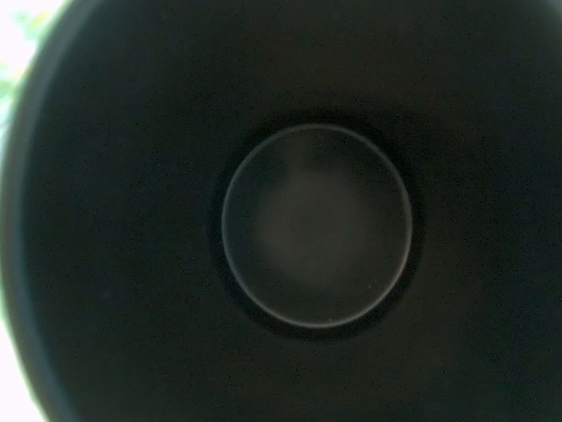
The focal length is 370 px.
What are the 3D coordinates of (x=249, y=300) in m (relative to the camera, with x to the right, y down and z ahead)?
(-0.010, 0.031, 0.137)

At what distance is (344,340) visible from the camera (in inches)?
4.86

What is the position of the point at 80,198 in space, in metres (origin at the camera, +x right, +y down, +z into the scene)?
(-0.035, -0.002, 0.067)

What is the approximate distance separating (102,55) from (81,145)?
1.4cm

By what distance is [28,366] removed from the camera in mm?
53

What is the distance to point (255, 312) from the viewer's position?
0.133m

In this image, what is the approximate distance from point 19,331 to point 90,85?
3.5 cm

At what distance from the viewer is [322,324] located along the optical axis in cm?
13.5

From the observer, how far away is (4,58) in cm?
24.7

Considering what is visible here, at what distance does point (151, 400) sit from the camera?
73mm

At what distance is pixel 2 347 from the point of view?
22.8cm

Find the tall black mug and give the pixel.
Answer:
[319,226]

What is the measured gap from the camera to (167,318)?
0.305 feet

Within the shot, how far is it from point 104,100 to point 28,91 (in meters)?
0.013
